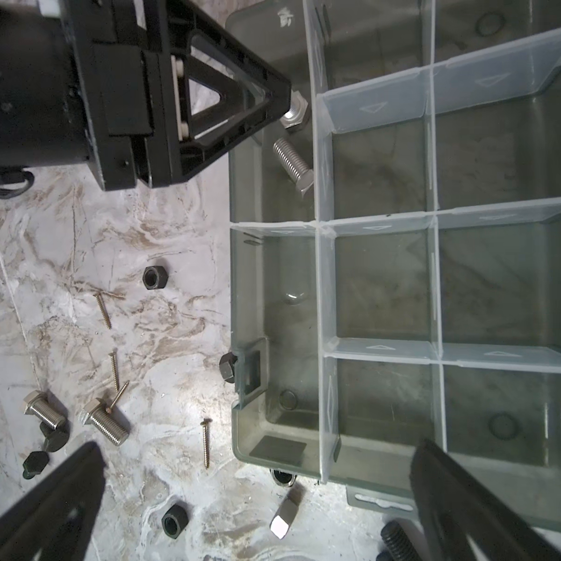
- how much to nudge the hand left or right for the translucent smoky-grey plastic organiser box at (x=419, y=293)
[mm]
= right by 112
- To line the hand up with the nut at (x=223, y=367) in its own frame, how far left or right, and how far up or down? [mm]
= left by 27, then down by 88
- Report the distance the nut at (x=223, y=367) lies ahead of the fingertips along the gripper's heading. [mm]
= 137
